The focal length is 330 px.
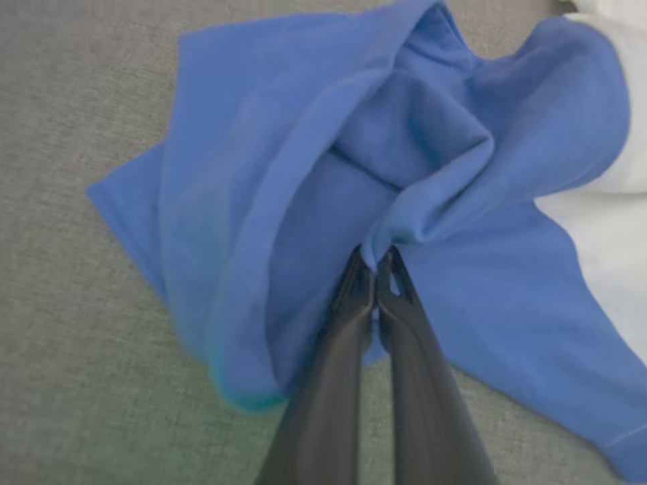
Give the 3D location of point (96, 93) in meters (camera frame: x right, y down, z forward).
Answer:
(-0.090, -0.059, 0.137)

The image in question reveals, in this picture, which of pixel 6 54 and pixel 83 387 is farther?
pixel 6 54

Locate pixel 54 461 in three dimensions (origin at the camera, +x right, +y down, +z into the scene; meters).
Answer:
(-0.083, 0.068, 0.109)

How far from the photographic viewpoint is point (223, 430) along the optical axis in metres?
0.112

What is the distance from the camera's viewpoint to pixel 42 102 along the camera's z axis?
135mm

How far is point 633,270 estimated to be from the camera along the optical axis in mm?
143

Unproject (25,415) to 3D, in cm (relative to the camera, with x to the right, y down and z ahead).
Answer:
(-9.3, 5.4, 11.1)

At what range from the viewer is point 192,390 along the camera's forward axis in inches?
4.48

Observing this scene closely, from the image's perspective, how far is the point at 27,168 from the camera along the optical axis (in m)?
0.128

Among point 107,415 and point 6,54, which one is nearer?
point 107,415

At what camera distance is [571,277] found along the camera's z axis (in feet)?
0.446

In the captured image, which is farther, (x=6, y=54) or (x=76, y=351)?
(x=6, y=54)

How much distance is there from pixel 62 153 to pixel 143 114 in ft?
0.104

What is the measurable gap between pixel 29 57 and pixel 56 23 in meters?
0.020

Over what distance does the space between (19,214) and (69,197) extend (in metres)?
0.017

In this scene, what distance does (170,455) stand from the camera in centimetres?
11.0

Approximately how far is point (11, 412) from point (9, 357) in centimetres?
1.7

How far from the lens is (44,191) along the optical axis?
0.126m

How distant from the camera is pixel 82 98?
136 millimetres

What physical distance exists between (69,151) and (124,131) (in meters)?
0.020
